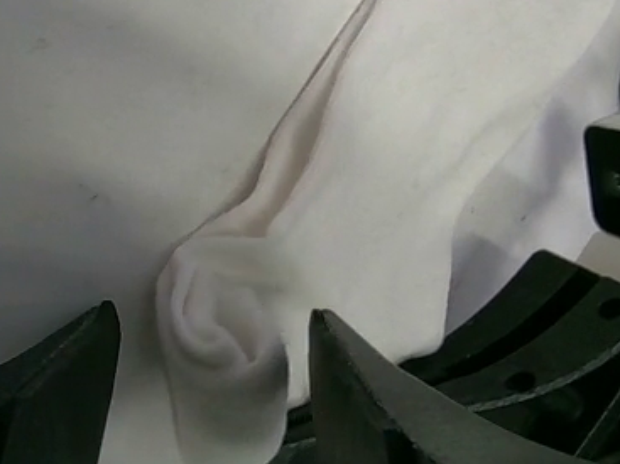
**Question:** What's the depth to the plain white sock at (455, 120)?
[A] 208 millimetres
[B] 67 millimetres
[C] 118 millimetres
**Answer:** [A]

**Question:** What's the depth to the small roll at (222, 323)?
[A] 75 millimetres
[B] 317 millimetres
[C] 36 millimetres
[D] 154 millimetres
**Answer:** [D]

**Question:** What's the depth to point (124, 463)?
[A] 168 millimetres
[B] 299 millimetres
**Answer:** [A]

**Question:** What's the depth to point (242, 183)?
[A] 111 millimetres
[B] 53 millimetres
[C] 77 millimetres
[D] 161 millimetres
**Answer:** [D]

**Question:** What's the depth to point (598, 63)?
[A] 127 millimetres
[B] 269 millimetres
**Answer:** [B]

**Question:** What's the depth to point (490, 461)?
[A] 71 millimetres
[B] 110 millimetres
[C] 170 millimetres
**Answer:** [A]

**Question:** please estimate depth for point (475, 458)
[A] 39 millimetres
[B] 135 millimetres
[C] 249 millimetres
[D] 73 millimetres
**Answer:** [D]

**Question:** Is point (509, 415) in excess of 80 millimetres from the lens?
[A] No
[B] Yes
**Answer:** [B]

